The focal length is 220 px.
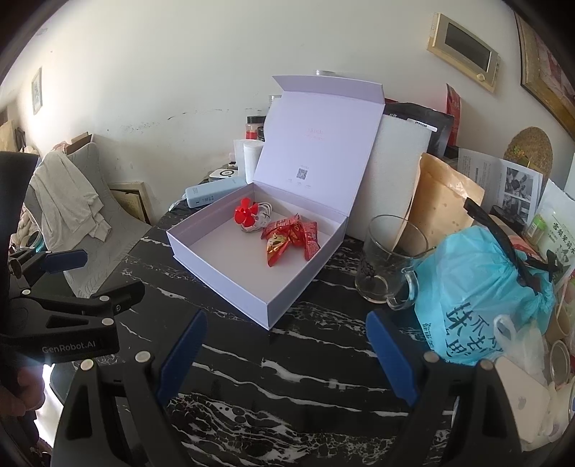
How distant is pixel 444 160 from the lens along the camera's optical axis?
37.7 centimetres

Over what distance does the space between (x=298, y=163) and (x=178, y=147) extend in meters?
0.549

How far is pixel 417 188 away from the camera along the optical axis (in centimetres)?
31.3

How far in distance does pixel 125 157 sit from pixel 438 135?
1131 millimetres

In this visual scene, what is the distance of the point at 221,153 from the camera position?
673 mm

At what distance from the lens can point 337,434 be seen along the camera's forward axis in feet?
0.572

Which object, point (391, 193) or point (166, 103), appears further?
point (166, 103)

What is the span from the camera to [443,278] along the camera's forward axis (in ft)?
0.692

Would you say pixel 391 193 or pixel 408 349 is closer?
pixel 408 349

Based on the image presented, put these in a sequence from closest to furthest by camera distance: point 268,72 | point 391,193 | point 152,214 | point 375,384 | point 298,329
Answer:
point 375,384, point 298,329, point 391,193, point 268,72, point 152,214

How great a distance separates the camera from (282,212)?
461 millimetres

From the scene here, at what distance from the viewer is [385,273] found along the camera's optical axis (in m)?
0.259

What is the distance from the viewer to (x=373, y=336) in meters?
0.102

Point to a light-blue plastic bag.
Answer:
(478, 287)

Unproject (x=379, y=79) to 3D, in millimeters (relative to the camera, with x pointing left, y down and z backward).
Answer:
(-246, -445, -416)

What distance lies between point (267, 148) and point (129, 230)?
77.7cm

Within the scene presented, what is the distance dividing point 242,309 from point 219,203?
216 millimetres

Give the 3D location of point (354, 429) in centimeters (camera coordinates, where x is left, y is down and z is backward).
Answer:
(-7.6, 20.2, -17.7)
